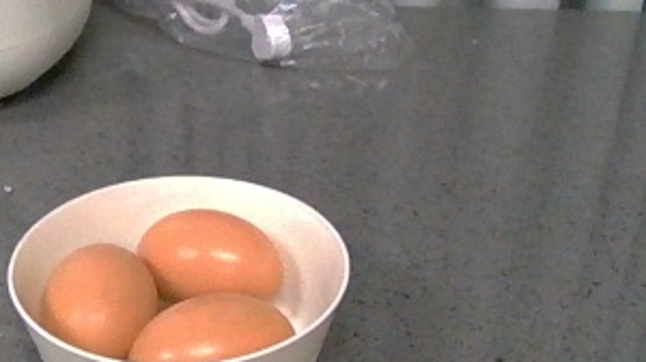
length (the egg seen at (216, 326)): 0.049m
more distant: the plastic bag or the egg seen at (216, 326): the plastic bag
